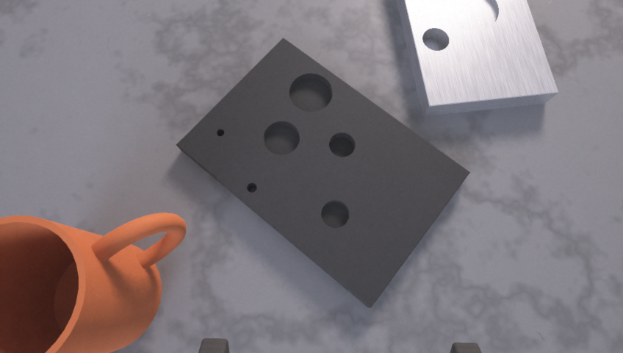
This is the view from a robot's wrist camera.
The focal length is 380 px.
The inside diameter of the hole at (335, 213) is 1.8 cm.
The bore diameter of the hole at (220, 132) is 0.5 cm.
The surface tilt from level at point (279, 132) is 0 deg.
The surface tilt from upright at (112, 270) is 0 deg.
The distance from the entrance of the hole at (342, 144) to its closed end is 0.8 cm.
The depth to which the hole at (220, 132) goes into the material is 0.9 cm.
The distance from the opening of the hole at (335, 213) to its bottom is 0.5 cm.
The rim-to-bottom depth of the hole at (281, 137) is 0.6 cm.
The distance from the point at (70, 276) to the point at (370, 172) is 20.4 cm.
